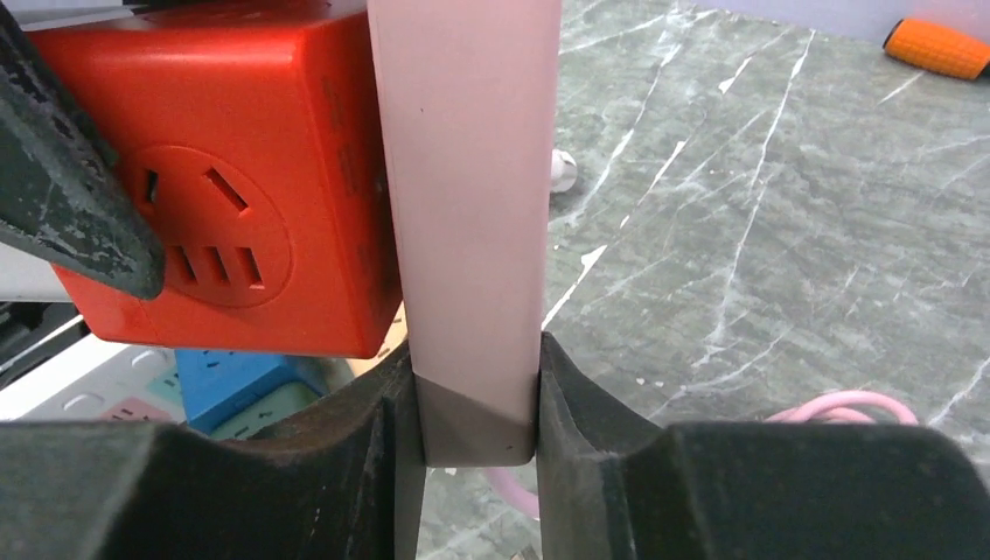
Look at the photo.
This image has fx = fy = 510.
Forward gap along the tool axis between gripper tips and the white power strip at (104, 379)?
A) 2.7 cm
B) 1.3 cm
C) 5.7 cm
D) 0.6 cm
C
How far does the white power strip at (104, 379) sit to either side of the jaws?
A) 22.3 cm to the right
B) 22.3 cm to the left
B
